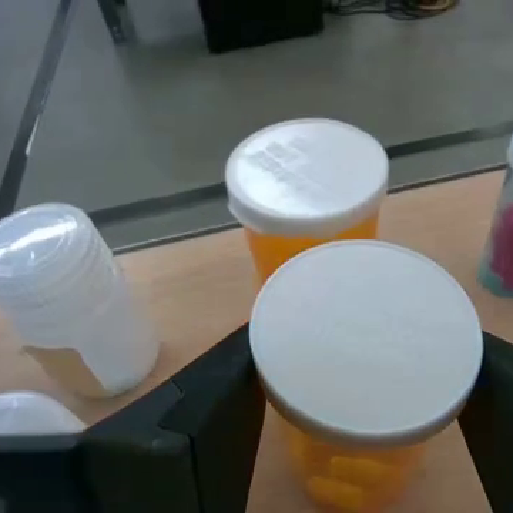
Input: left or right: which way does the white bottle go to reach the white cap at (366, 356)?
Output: right
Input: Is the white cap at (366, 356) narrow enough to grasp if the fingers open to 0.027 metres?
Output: nope
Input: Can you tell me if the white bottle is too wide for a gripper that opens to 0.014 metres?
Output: yep
